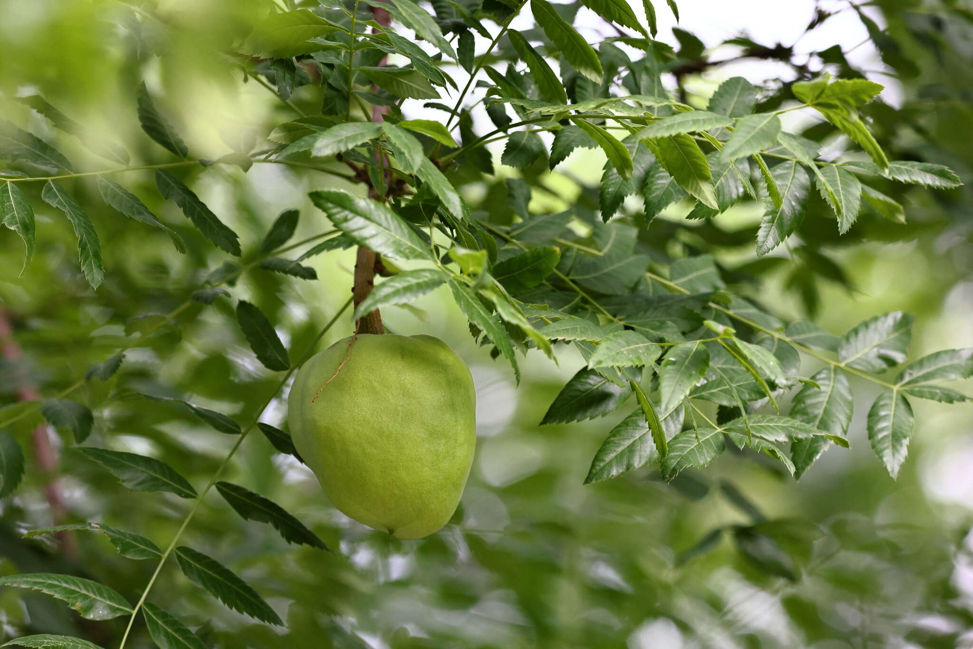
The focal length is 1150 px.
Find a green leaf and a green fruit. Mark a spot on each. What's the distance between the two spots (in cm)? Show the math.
Green leaf: pixel (114, 535), depth: about 49.6 cm
Green fruit: pixel (386, 429), depth: about 46.1 cm
Gap in the image plane: about 13.0 cm
Depth gap = 49.6 - 46.1 = 3.5 cm
Straight-line distance = sqrt(gap in the image plane^2 + depth gap^2) = sqrt(13.0^2 + 3.5^2) = 13.5 cm
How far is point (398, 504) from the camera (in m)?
0.47
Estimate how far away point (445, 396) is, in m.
0.47
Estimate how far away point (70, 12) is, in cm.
39.5
